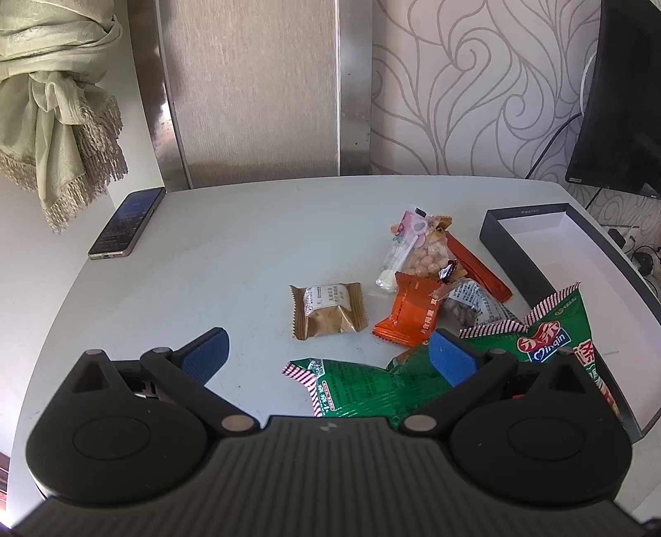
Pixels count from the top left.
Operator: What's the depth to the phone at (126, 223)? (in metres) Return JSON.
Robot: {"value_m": 0.384}
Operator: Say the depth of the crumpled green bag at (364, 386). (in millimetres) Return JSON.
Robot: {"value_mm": 151}
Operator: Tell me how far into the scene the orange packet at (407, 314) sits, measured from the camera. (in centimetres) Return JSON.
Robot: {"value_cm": 24.4}
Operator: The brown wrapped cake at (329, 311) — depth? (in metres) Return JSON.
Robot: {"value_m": 0.244}
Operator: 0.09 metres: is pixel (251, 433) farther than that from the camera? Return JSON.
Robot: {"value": false}
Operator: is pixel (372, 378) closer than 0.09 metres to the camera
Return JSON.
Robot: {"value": false}
